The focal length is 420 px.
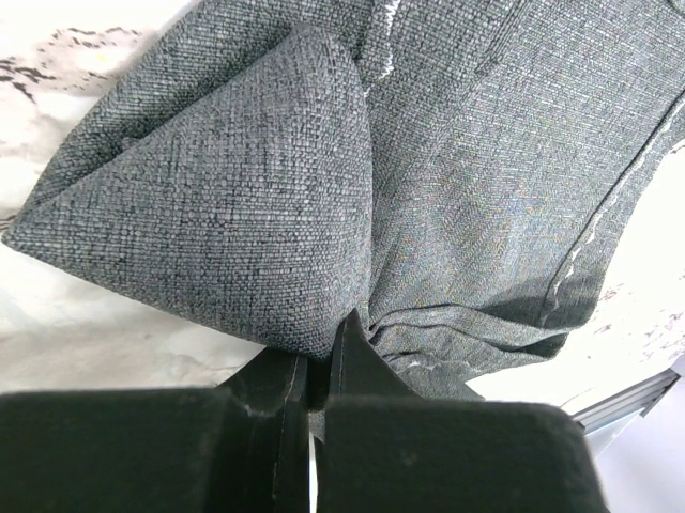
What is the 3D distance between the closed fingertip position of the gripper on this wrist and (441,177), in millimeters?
64

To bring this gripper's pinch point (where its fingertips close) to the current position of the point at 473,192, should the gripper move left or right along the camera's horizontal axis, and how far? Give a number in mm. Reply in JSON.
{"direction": "right", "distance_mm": 56}

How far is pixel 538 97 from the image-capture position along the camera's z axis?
0.152 metres

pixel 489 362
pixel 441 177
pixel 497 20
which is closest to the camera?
pixel 497 20

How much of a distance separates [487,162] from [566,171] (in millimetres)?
53

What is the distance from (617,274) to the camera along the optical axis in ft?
0.956

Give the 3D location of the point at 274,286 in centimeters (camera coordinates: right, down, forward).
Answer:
(-1.7, 0.6, 9.8)

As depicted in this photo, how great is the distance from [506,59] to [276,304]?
4.25 inches

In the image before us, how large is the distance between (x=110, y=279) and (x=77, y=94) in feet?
0.134

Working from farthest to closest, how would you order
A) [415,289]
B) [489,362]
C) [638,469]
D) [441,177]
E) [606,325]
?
[638,469]
[606,325]
[489,362]
[415,289]
[441,177]

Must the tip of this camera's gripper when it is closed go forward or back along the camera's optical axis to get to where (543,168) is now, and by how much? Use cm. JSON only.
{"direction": "forward", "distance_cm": 2.7}

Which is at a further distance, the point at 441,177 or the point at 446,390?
the point at 446,390

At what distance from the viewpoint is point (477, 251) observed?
18.5 centimetres

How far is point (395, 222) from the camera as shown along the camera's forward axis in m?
0.151

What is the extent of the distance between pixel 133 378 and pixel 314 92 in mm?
115

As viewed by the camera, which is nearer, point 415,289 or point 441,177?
point 441,177

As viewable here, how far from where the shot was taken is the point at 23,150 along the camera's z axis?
9.2 cm

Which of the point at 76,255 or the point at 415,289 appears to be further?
the point at 415,289

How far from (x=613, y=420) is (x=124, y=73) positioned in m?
0.701

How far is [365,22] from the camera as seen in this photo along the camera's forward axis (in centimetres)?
10.8

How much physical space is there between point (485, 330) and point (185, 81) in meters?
0.184

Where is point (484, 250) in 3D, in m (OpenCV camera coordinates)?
(0.062, -0.005, 0.186)

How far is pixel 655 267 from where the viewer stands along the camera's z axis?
31.8cm

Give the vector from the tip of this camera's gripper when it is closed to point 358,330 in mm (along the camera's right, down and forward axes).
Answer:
(10, 0, -33)

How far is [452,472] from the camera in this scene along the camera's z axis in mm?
29

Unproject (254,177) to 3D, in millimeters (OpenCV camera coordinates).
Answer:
(-20, -18, 91)

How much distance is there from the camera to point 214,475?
3.6 cm
